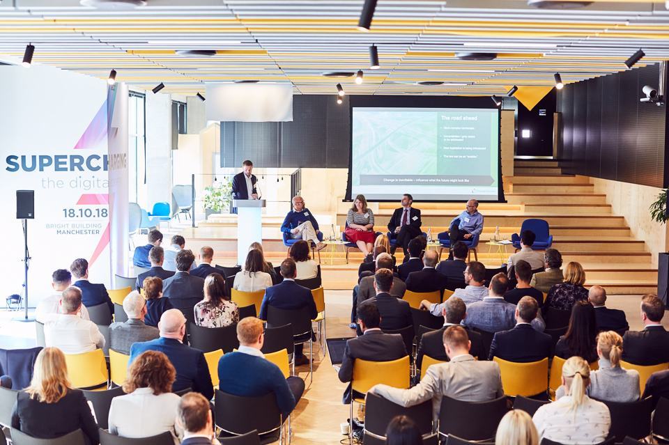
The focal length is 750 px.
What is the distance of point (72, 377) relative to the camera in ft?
17.5

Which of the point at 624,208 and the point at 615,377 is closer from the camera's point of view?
the point at 615,377

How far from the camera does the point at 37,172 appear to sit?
9.79 meters

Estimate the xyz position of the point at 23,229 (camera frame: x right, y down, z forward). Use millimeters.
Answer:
(-3999, 90, 9633)

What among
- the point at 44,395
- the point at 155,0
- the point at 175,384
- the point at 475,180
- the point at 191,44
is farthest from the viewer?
the point at 475,180

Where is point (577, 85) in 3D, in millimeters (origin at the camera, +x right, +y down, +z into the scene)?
(5407, -3056, 16688)

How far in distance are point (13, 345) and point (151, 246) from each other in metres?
1.83

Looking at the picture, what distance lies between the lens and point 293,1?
18.2 ft

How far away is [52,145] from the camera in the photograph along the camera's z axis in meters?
9.81

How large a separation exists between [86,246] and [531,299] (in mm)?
6588

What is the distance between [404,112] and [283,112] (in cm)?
233

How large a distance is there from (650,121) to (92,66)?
8.95 metres

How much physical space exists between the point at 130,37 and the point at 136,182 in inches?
457

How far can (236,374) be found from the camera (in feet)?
14.9

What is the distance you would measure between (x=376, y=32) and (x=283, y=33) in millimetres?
871

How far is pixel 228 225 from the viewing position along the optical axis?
15.3 metres

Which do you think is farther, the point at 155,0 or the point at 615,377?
the point at 155,0

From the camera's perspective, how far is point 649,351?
5.42m

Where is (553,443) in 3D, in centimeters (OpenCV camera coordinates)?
(107, 109, 367)

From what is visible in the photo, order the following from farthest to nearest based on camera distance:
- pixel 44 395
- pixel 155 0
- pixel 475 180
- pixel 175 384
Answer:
pixel 475 180, pixel 155 0, pixel 175 384, pixel 44 395

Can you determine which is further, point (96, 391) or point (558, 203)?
point (558, 203)

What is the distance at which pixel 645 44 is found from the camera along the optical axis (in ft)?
25.1

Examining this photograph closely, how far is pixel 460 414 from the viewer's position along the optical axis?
4.38 m
